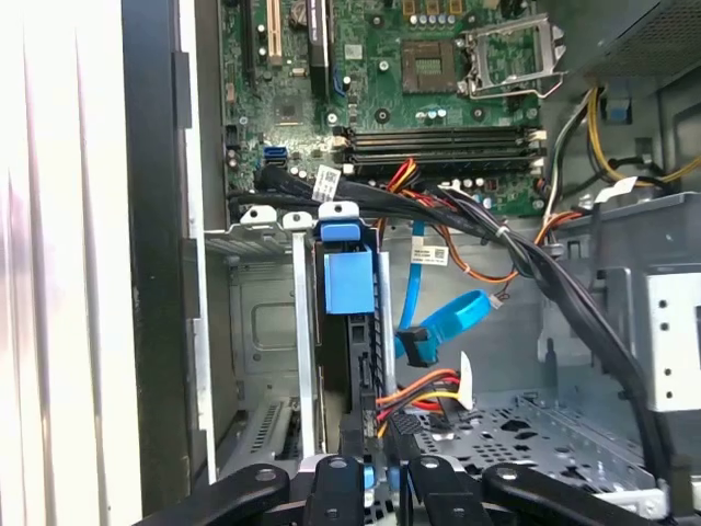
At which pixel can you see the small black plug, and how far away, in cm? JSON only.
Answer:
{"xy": [370, 409], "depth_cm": 18.6}

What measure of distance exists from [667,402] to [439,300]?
17.5 centimetres

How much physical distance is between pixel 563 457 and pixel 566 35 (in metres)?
0.286

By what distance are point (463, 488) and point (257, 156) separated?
28.1cm

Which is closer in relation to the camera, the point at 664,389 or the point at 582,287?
the point at 664,389

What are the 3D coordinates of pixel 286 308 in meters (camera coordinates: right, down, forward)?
(-0.048, 0.032, 0.339)

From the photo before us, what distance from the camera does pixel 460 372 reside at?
20.2 centimetres

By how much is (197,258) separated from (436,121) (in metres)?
0.234

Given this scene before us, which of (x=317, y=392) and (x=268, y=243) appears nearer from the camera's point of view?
(x=317, y=392)

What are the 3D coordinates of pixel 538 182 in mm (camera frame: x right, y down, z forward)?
(147, -66, 334)

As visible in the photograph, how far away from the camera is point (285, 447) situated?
240mm

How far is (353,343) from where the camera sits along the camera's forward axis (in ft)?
0.631

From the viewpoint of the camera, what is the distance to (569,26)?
1.011ft

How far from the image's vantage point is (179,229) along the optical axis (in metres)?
0.169

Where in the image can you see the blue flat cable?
[454, 319]

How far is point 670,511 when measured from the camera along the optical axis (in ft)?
0.606

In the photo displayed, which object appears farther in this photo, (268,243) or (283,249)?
(283,249)

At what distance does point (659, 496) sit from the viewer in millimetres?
184

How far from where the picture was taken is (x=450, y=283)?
34.8cm
